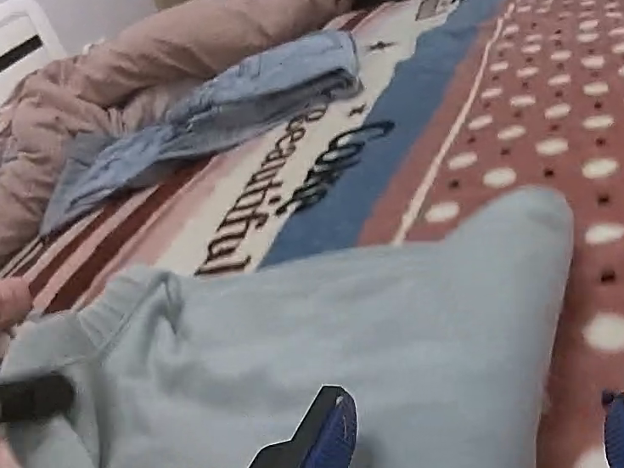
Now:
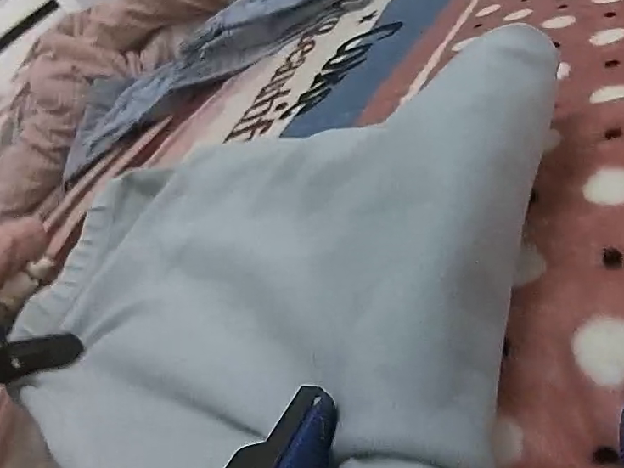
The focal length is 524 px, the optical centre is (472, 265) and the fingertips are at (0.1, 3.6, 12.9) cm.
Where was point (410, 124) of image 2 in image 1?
[433, 267]
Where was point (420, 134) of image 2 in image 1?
[444, 278]
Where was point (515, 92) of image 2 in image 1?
[540, 254]
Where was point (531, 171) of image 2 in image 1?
[552, 329]
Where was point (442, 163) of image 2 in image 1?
[470, 312]
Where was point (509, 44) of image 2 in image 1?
[536, 207]
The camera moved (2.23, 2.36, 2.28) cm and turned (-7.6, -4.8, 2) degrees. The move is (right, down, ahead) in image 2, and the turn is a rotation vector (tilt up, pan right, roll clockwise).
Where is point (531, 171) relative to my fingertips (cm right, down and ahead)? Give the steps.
Match in image 1: (552, 329)
Lens distortion: small
Corrected for the turn = (552, 329) rotated by (7.6, 4.8, -2) degrees = (598, 256)
Shift in y = 256 − 171 = 85 px
Pixels from centre = 256 − 265 = -9 px
Depth = (focal length × move down − pixels from centre × move ahead) / shift = (524 × 2.36 − (-9) × 2.28) / 85 = (1236.64 − (-20.52)) / 85 = 1257.16 / 85 = 14.8 cm
Right of the camera = (x − centre x) × depth / focal length = (531 − 472) × 14.8 / 524 = 1.7 cm
Down from the camera = (y − centre y) × depth / focal length = (171 − 265) × 14.8 / 524 = -2.7 cm
From the fingertips = (right, down, depth) − fingertips = (1.7, -2.7, 14.8) − (0.1, 3.6, 12.9) = (1.6, -6.3, 1.9) cm
Between the fingers? no
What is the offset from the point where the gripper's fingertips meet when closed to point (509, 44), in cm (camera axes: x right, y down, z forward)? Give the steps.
Match in image 1: (536, 207)
Lens distortion: too large to triangulate
Depth by eye ≈ 15.8 cm
Right of the camera ≈ 1.2 cm
Down from the camera ≈ -7.1 cm
From the fingertips = (right, down, depth) − fingertips = (1.2, -7.1, 15.8) − (0.1, 3.6, 12.9) = (1.1, -10.7, 2.9) cm
Between the fingers? no
